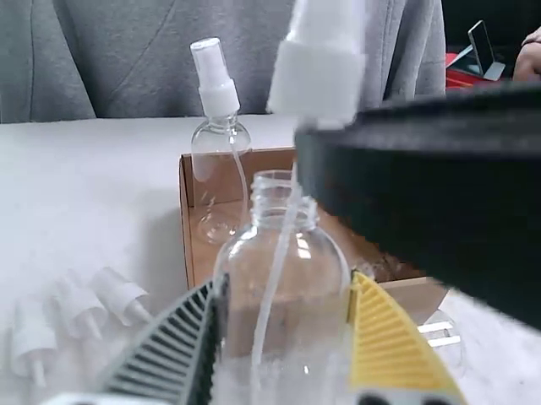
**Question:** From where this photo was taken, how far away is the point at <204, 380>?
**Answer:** 109 mm.

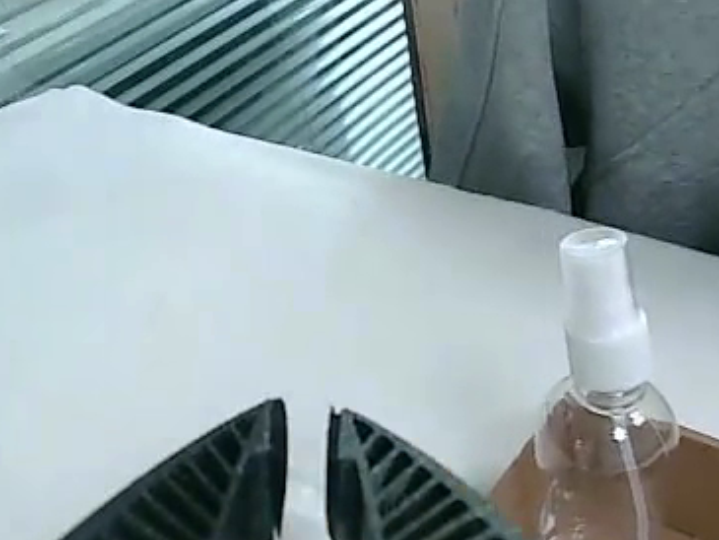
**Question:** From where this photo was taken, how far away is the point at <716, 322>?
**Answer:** 471 mm.

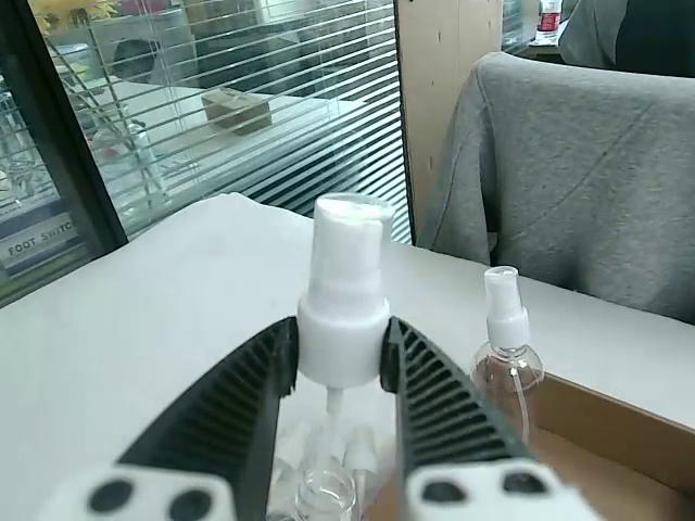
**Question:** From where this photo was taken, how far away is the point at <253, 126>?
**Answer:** 1006 mm.

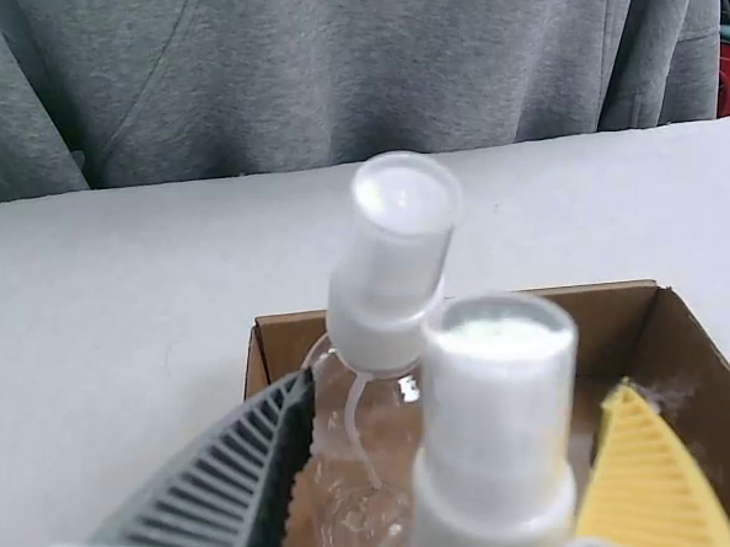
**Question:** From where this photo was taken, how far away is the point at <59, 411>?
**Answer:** 250 mm.

